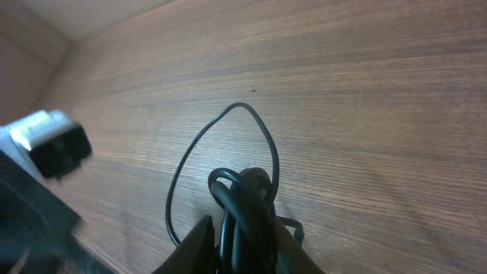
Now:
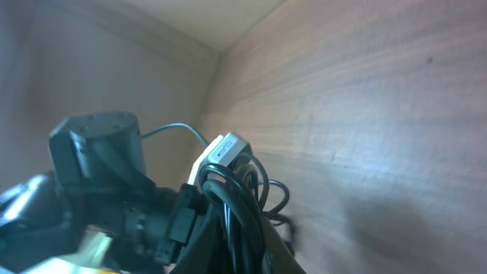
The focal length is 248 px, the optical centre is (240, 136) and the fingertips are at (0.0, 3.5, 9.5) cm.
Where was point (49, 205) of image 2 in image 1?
out of view
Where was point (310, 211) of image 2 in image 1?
[144, 221]
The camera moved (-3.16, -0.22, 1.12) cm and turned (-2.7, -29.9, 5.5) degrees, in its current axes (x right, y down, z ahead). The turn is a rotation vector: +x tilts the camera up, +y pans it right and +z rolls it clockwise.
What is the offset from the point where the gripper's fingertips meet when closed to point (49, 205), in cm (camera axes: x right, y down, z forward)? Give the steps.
In image 1: out of view, so can't triangulate
Depth ≈ 21.4 cm
Right of the camera ≈ -16.8 cm
Down from the camera ≈ 6.0 cm
From the fingertips = (right, down, depth) - fingertips = (-16.8, 6.0, 21.4) - (0.0, 3.5, 9.5) = (-16.8, 2.5, 11.9) cm
Would closing now pinch that exact spot? no
